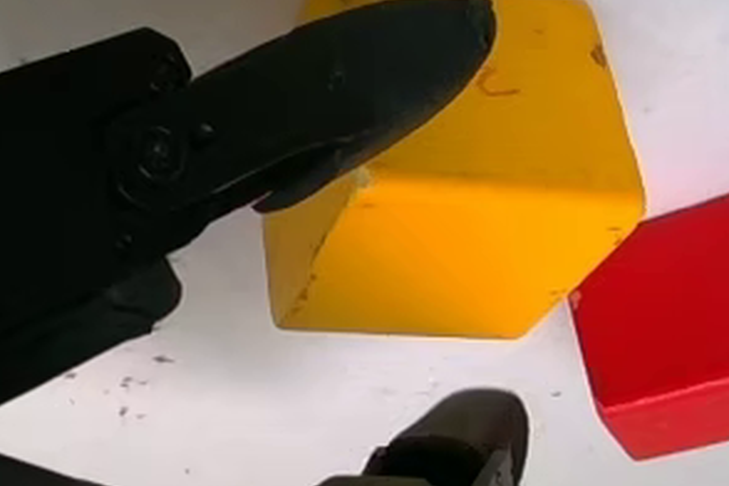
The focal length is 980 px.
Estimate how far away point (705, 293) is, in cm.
22.5
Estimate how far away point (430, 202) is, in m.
0.143
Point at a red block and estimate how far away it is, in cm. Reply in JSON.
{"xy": [695, 340], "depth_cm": 22.1}
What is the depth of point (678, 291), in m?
0.228
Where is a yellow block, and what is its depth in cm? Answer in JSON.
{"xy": [474, 221], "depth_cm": 14.9}
